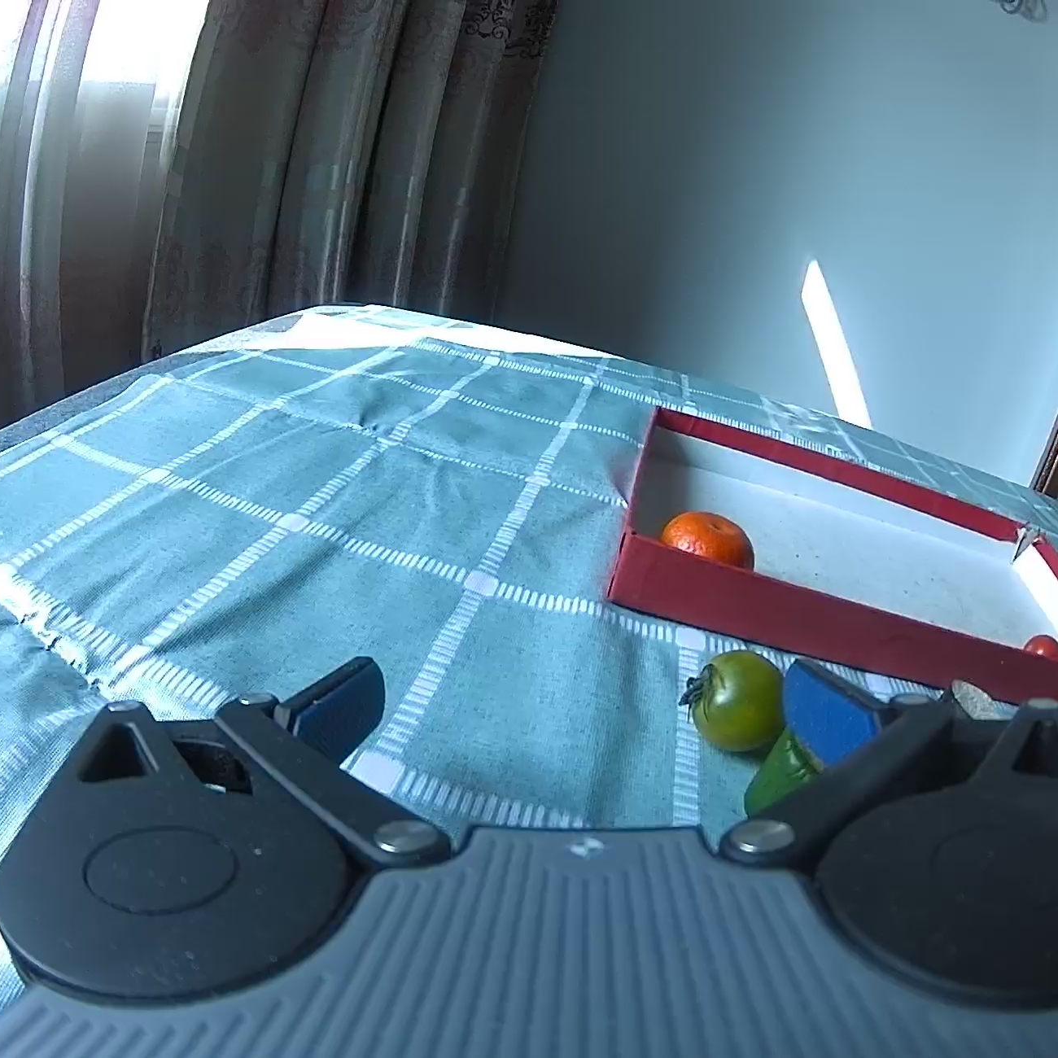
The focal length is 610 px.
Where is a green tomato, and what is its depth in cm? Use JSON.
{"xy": [738, 701], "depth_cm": 18.3}
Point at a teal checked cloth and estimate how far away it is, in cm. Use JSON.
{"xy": [319, 505], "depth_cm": 26.7}
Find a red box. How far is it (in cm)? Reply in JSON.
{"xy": [864, 621], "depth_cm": 23.2}
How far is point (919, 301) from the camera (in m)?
0.989
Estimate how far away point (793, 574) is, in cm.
30.7
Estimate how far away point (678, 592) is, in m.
0.245
